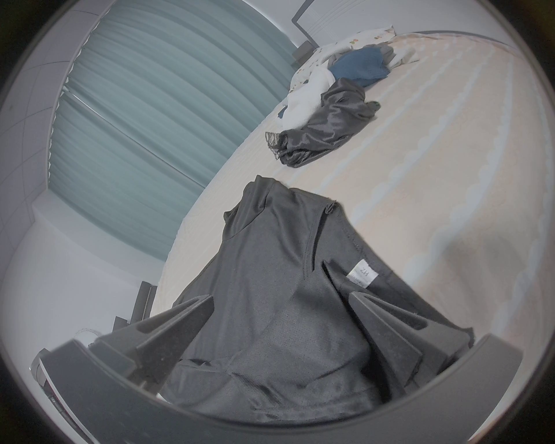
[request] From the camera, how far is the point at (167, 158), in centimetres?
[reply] 121.2 centimetres.
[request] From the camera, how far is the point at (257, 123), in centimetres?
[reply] 122.4 centimetres.
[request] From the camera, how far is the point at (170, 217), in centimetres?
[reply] 161.4 centimetres.
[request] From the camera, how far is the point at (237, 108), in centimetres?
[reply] 111.1 centimetres.
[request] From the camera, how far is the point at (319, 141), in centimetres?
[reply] 22.9 centimetres.
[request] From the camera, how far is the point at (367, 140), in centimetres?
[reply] 18.4 centimetres.
